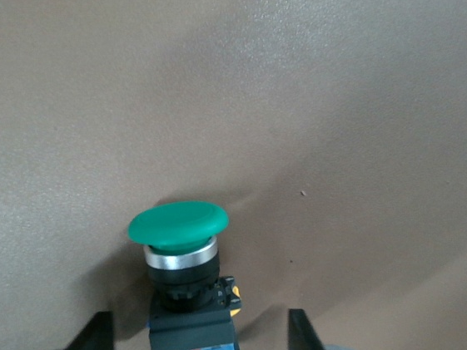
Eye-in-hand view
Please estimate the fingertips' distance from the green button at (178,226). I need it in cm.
6.8 cm
